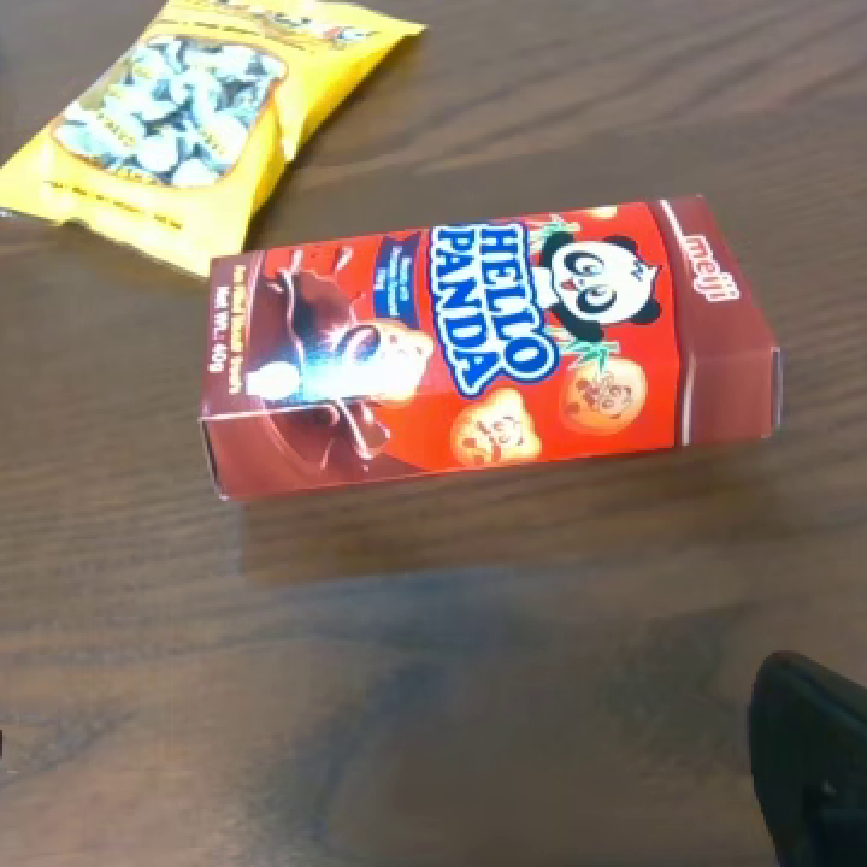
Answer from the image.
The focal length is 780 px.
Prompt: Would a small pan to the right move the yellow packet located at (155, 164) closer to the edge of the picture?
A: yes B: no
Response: A

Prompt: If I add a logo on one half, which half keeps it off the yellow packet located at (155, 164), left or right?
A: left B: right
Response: B

